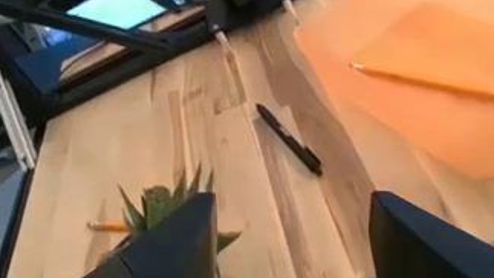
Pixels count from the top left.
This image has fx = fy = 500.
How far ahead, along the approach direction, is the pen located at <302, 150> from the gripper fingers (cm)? 34.9 centimeters ahead.
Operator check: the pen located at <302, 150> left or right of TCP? The pen located at <302, 150>? right.
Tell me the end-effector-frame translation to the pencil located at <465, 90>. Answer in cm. Move 18.3 centimeters right, 7.2 centimeters down and 34.1 centimeters forward.
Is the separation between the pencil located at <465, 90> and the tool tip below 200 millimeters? No.
